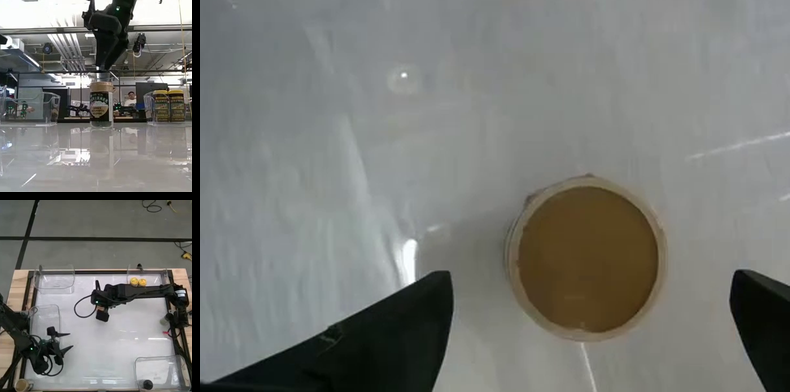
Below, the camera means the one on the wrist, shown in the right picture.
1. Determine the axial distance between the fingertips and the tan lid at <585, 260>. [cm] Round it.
4 centimeters more.
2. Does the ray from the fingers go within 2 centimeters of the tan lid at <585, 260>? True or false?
True
